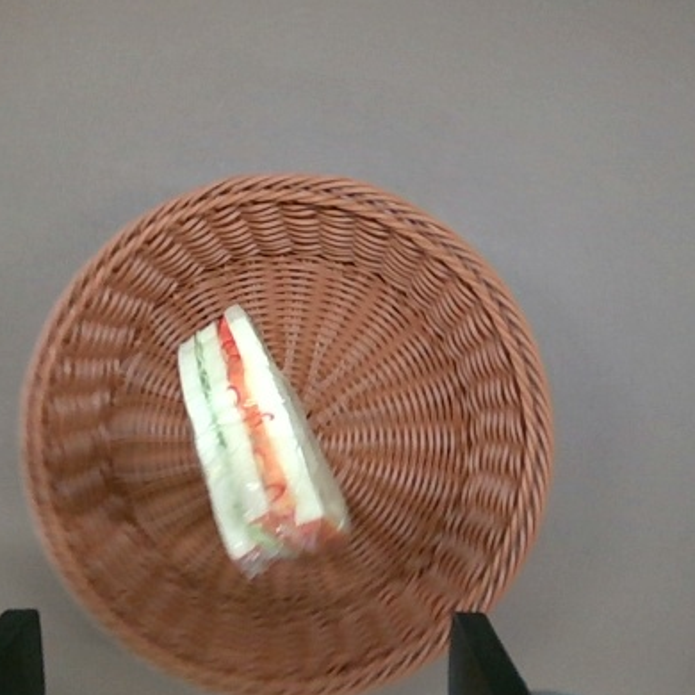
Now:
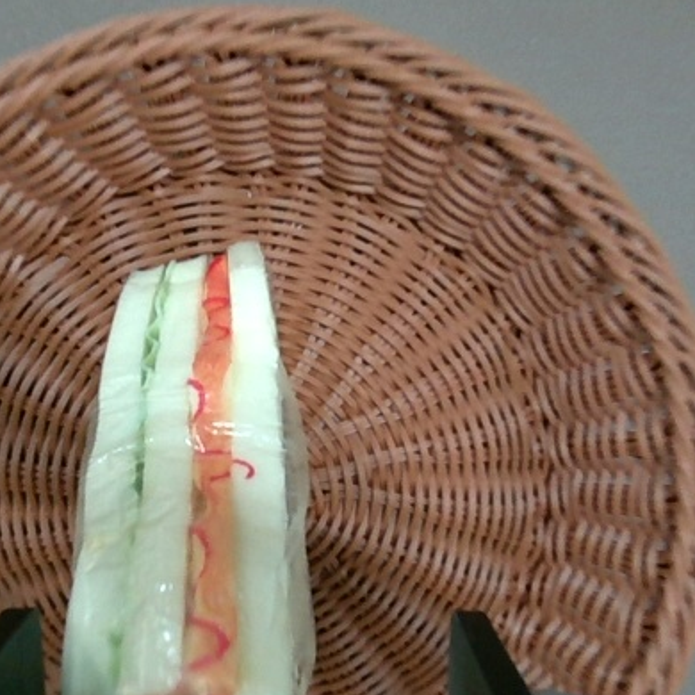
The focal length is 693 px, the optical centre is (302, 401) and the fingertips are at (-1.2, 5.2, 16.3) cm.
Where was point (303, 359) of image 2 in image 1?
[290, 350]
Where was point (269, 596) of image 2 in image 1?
[296, 463]
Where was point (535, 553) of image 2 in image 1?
[463, 471]
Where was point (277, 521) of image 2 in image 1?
[285, 430]
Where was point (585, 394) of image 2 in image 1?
[479, 367]
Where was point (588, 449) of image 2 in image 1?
[486, 400]
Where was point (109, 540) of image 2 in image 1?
[218, 469]
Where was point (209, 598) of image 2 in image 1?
[271, 474]
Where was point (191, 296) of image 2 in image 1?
[214, 346]
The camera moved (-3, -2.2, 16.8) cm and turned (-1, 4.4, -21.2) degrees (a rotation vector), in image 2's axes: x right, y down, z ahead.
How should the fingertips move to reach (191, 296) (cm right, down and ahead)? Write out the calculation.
Same point in image 1: (214, 346)
Lens distortion: small
With the camera's turn undone = (214, 346) rotated by (1, -4.4, 21.2) degrees = (189, 295)
Disparity in x = 189 − 191 = -2 px, too small to triangulate
Depth ≈ 17.8 cm
Right of the camera = (x − centre x) × depth / focal length = (191 − 302) × 17.8 / 693 = -2.9 cm
Down from the camera = (y − centre y) × depth / focal length = (296 − 401) × 17.8 / 693 = -2.7 cm
Offset = (right, down, depth) − fingertips = (-2.9, -2.7, 17.8) − (-1.2, 5.2, 16.3) = (-1.7, -7.9, 1.5) cm
Between the fingers? no
